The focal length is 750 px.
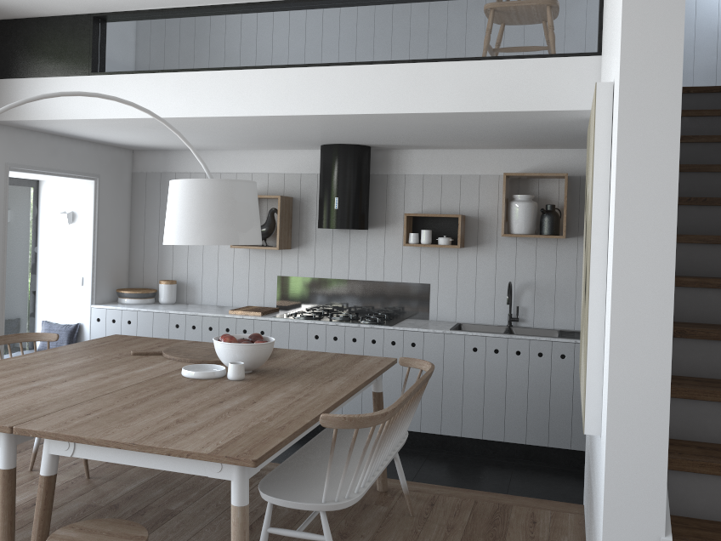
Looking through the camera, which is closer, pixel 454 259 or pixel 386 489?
pixel 386 489

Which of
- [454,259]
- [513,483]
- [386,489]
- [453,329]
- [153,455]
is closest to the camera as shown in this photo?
[153,455]

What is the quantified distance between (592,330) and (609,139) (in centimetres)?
66

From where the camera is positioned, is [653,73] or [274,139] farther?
[274,139]

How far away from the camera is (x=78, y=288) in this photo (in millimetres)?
6456

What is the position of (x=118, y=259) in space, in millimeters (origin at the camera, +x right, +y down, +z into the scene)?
(-2212, -96, 6776)

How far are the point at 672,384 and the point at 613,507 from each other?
2.37 ft

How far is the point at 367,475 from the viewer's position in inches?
119

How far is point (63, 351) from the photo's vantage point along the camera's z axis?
13.6ft

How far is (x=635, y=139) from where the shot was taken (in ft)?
7.55

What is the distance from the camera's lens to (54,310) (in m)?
6.53

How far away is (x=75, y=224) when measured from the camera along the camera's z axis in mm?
6437

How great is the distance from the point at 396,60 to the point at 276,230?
2.60m

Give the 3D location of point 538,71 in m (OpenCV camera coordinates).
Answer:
(0.96, -1.08, 4.07)

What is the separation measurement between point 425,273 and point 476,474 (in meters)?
1.72

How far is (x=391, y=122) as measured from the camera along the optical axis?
4.64 metres

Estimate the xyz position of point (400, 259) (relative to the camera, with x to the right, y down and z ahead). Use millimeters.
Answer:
(326, -90, 6261)

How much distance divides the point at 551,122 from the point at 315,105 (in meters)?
1.42

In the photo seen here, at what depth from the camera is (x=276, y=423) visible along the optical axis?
2.83m

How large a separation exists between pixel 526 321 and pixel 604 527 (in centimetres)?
370

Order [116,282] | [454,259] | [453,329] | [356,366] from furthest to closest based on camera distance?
1. [116,282]
2. [454,259]
3. [453,329]
4. [356,366]

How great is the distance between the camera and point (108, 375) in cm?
355
